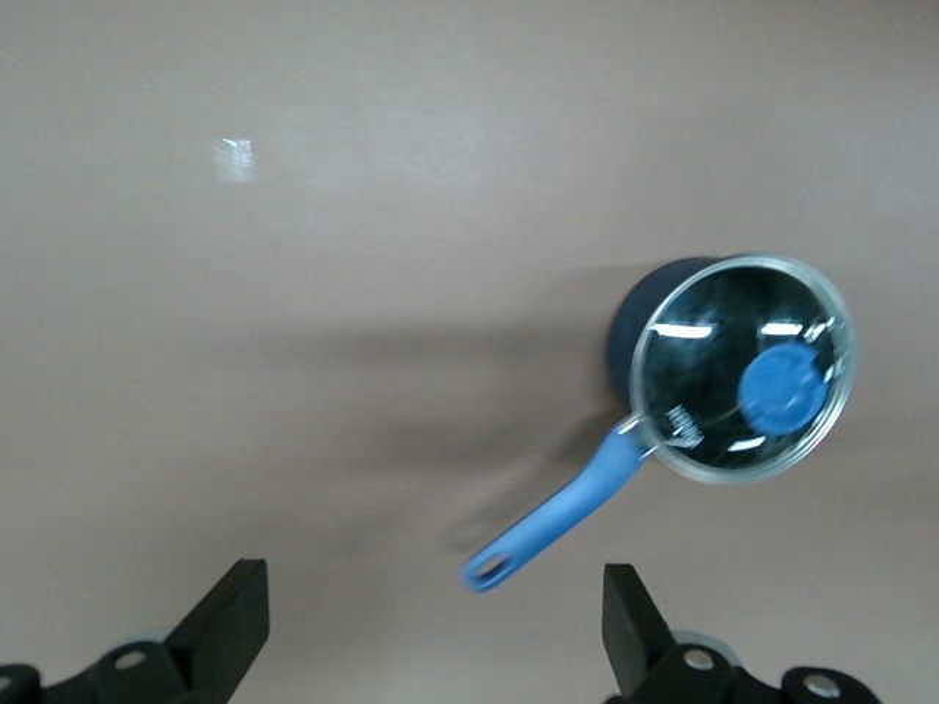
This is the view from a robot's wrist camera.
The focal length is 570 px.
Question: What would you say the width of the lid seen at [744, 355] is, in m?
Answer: 0.18 metres

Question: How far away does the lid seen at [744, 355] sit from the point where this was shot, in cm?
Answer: 40 centimetres

